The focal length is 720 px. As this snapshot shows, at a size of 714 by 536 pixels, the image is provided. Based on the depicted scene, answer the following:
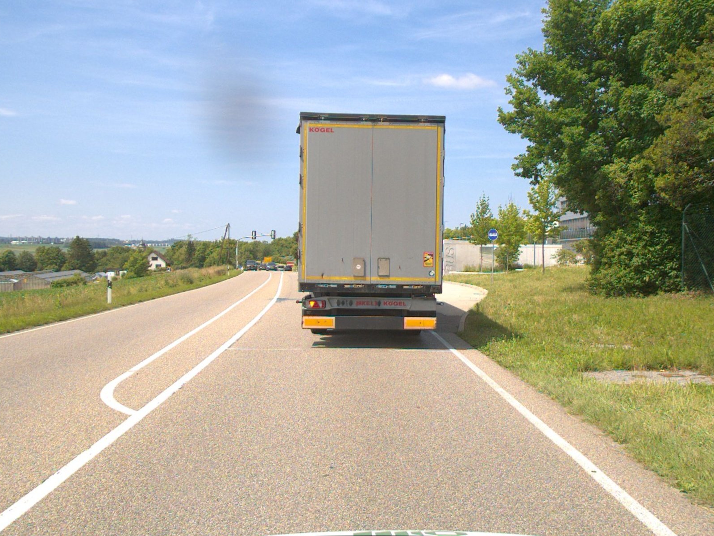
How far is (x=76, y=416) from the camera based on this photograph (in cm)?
710

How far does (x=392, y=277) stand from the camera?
40.1 feet

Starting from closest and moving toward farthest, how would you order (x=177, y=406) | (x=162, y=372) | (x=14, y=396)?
1. (x=177, y=406)
2. (x=14, y=396)
3. (x=162, y=372)

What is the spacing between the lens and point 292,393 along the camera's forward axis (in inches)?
326

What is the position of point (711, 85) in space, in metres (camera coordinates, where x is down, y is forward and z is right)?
(-3.99, 16.35, 8.14)

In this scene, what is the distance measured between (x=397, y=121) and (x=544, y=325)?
21.1 ft

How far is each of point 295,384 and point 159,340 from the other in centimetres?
580

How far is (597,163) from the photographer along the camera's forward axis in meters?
23.0

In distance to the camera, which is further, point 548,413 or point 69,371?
point 69,371

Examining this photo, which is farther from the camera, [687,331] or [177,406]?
[687,331]

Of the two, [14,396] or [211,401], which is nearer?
[211,401]

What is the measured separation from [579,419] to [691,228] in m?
17.0

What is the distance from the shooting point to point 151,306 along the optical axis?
25.1 metres

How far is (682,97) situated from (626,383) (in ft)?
33.5

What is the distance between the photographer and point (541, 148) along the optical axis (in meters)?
24.2

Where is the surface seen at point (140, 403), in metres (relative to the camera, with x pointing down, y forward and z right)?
(1.37, 7.75, -2.31)

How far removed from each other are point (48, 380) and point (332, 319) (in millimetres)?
4676

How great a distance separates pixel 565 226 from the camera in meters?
40.2

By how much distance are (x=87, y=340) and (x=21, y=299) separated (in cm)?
990

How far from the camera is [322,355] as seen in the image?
11.7 m

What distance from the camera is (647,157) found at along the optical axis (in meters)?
20.6

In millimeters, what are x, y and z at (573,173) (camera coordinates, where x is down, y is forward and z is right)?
(-2795, 22298, 6733)

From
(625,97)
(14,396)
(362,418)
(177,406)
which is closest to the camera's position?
(362,418)
